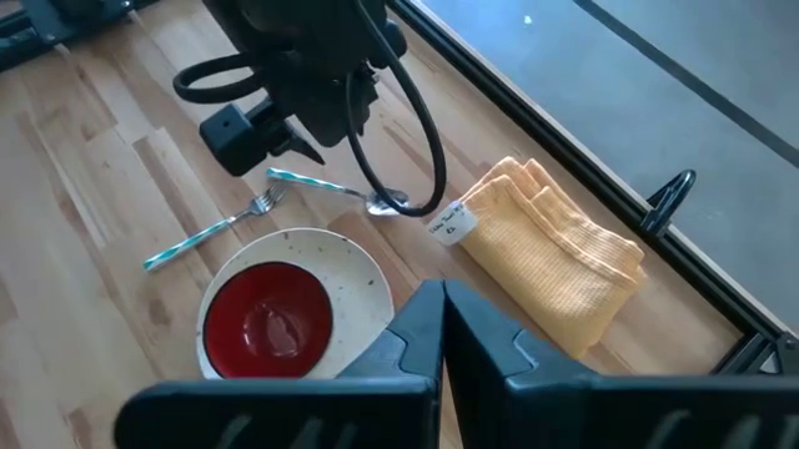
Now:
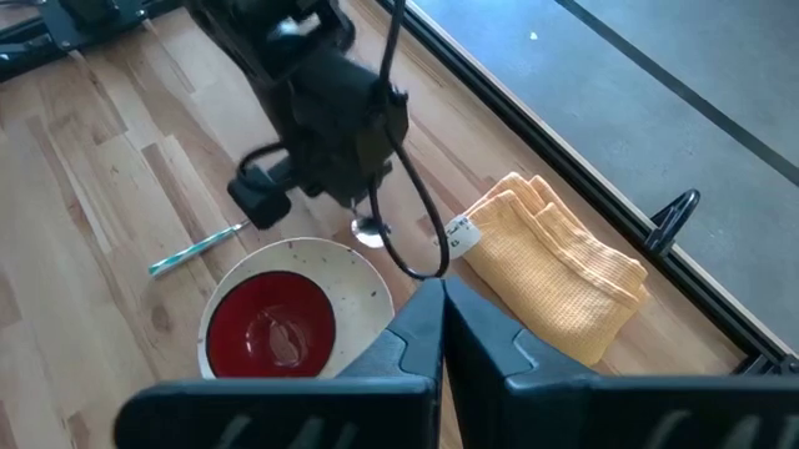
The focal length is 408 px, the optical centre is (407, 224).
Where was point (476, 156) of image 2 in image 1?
[470, 142]
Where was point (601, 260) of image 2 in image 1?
[597, 242]
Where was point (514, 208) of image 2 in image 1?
[510, 193]
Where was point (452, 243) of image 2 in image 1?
[448, 230]
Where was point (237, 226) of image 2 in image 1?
[232, 218]
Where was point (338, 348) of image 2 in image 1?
[336, 337]
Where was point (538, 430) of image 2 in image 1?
on the gripper
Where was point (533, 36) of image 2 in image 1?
[527, 20]
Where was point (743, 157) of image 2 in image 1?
[740, 138]
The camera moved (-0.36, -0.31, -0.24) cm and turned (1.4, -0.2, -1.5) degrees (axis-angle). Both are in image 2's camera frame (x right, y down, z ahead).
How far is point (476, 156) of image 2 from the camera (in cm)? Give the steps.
In image 1: (470, 142)
Lens distortion: small
With the camera's turn undone = (470, 142) rotated by (-1.4, 0.2, 1.5) degrees = (473, 154)
Shift in x = 473 − 476 = -3 px, too small to triangulate
Depth by eye ≈ 52.4 cm
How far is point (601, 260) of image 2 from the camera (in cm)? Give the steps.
In image 1: (597, 242)
Lens distortion: small
With the camera's turn undone = (597, 242) rotated by (-1.4, 0.2, 1.5) degrees = (598, 257)
Shift in x = 598 − 601 = -3 px, too small to triangulate
Depth by eye ≈ 42.6 cm
